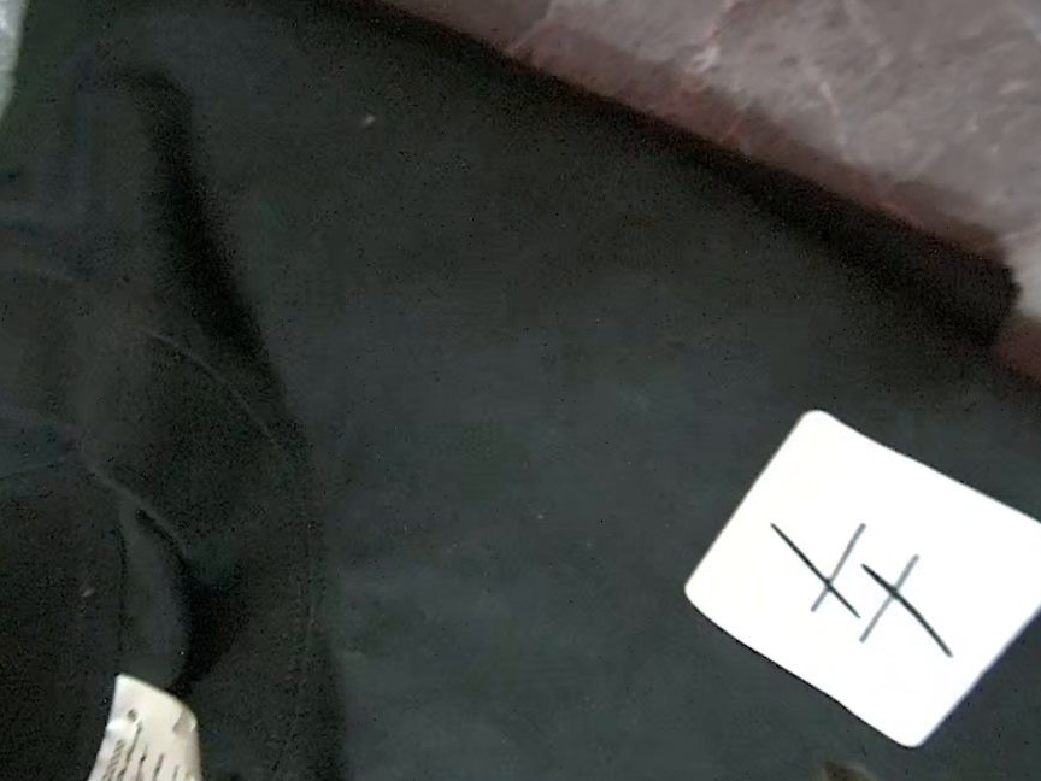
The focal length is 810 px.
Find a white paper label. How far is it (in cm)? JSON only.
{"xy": [871, 573], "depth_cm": 14.3}
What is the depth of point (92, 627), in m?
0.180
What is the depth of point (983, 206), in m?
0.132
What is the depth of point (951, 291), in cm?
13.6
